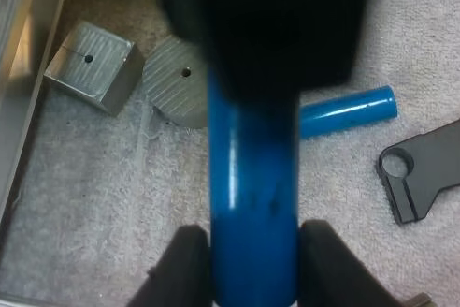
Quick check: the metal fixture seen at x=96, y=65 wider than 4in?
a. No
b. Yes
a

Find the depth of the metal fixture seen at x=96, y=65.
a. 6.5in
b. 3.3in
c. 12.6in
c

